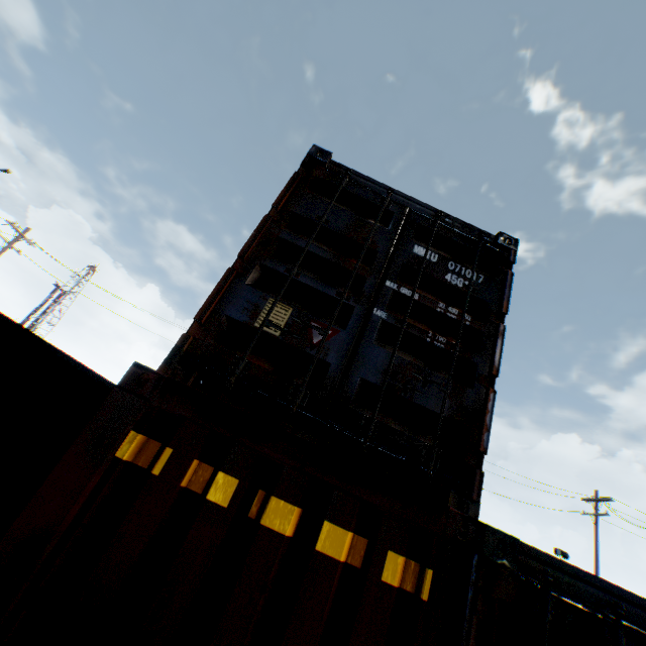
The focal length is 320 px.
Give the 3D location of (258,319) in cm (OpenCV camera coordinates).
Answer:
(-55, -3, 276)

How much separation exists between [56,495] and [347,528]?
1.70 metres

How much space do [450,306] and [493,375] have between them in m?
0.76

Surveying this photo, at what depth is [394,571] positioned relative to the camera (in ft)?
6.53

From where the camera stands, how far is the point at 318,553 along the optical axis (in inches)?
76.9

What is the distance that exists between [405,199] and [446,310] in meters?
1.45

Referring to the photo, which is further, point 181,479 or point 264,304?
point 264,304

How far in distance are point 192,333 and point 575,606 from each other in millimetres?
3286

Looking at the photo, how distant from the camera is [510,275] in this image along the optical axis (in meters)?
3.46

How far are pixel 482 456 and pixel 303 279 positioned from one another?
2.13 meters

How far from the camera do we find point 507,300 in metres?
3.31

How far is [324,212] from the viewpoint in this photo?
11.0 ft

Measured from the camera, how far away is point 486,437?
2652mm

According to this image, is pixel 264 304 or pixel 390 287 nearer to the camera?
pixel 264 304

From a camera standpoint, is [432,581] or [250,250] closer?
[432,581]

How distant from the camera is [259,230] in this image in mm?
3066

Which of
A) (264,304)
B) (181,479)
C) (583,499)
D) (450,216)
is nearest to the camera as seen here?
(181,479)

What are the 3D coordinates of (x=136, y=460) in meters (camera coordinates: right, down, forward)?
(-1.15, 0.85, 1.99)

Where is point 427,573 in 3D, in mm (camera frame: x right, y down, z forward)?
(653, 1568, 2020)

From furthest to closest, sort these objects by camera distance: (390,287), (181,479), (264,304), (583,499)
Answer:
1. (583,499)
2. (390,287)
3. (264,304)
4. (181,479)

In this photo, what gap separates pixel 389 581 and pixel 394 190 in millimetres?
3536

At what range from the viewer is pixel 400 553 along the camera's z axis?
6.68ft

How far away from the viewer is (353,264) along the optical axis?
126 inches
